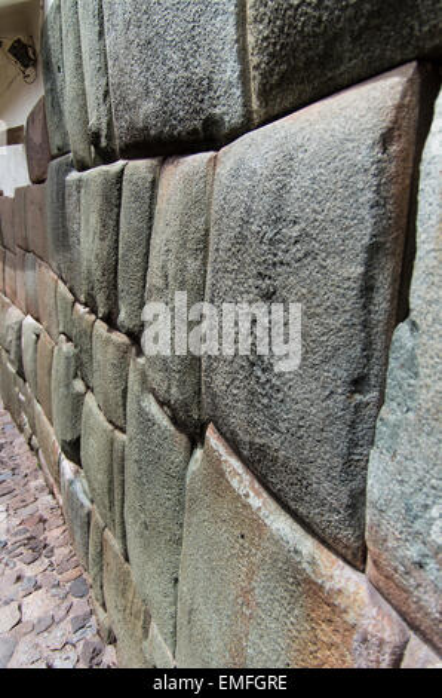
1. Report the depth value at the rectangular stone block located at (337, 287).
1.47 m
